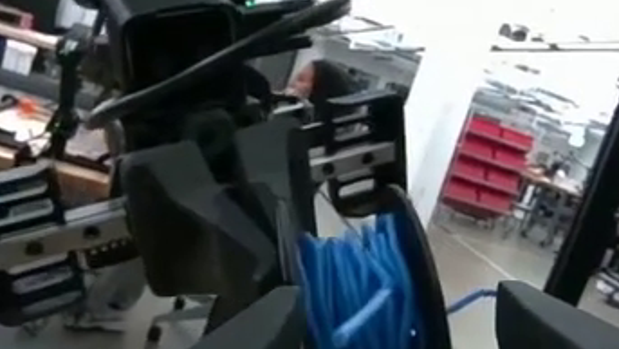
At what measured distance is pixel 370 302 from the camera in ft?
0.462

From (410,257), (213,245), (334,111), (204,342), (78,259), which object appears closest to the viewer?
(204,342)

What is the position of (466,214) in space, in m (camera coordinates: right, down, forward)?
(1.483, 0.374, 5.429)

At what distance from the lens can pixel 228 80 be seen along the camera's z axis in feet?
0.832

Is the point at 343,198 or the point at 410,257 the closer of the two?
the point at 410,257

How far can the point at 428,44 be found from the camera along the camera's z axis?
524.2 centimetres

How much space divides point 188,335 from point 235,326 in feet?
8.801

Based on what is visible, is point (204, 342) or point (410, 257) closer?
point (204, 342)

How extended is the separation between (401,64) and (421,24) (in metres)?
0.386

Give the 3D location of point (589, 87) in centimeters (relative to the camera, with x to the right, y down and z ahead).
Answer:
(247.9, -76.9, 507.3)

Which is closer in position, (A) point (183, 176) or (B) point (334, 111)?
(A) point (183, 176)

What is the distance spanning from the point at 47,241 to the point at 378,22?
17.541ft

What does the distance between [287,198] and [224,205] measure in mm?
28

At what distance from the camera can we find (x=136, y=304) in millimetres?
2717

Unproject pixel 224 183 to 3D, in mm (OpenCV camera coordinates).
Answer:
(-35, 4, 245)

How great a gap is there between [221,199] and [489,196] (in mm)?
5431

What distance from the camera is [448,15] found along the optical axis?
5183 millimetres

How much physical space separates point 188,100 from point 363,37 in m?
5.295

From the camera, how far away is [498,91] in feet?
17.109

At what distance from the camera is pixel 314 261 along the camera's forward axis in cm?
14.8

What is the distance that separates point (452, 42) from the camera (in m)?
5.194

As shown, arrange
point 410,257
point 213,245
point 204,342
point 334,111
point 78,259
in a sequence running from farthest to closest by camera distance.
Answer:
point 334,111, point 78,259, point 213,245, point 410,257, point 204,342

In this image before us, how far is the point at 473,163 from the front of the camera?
5.358 m
